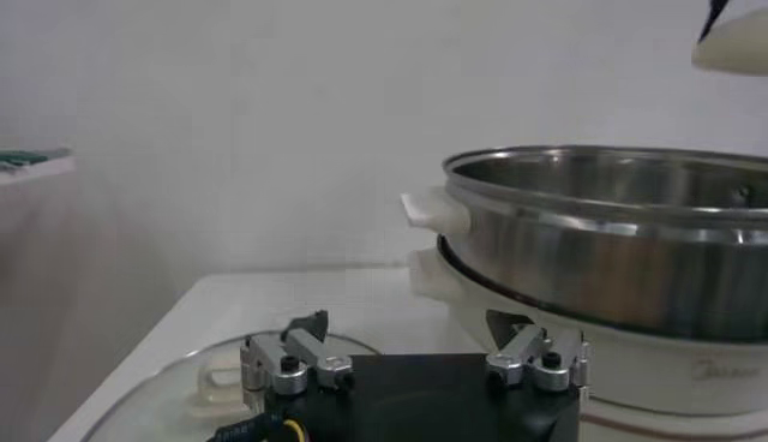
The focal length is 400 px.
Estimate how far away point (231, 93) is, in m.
0.590
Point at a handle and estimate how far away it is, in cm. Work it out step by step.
Pixel: (436, 211)
Opposite edges: (406, 211), (468, 211)
Size in the image = 468 - 406 = 62 px
Actual size ≈ 4.7 cm
Depth = focal length * actual size / size in the image = 400 * 4.7 / 62 = 30.3 cm
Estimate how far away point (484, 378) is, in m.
0.158
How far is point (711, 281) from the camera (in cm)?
19.9
